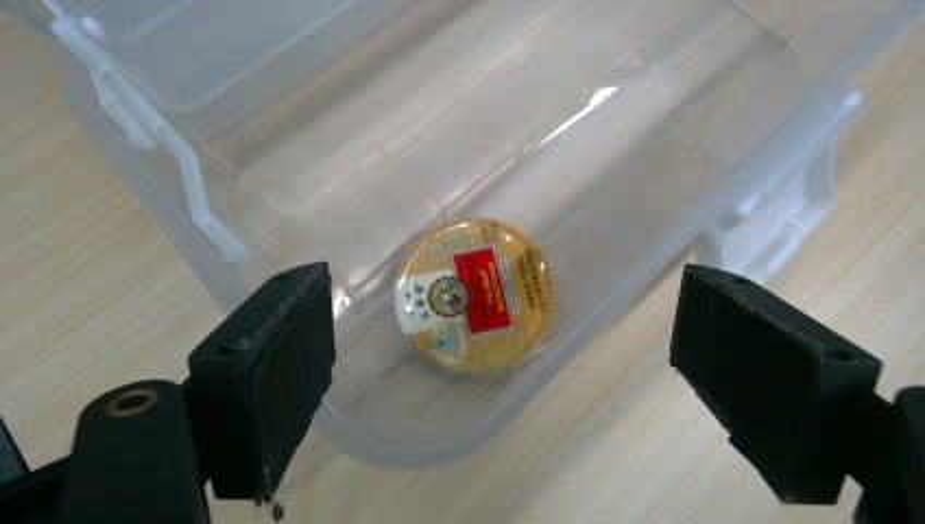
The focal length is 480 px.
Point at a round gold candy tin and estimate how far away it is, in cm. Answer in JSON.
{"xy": [474, 284], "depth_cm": 20.7}
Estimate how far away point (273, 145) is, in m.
0.257
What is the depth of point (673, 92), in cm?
26.9
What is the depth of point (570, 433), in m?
0.215
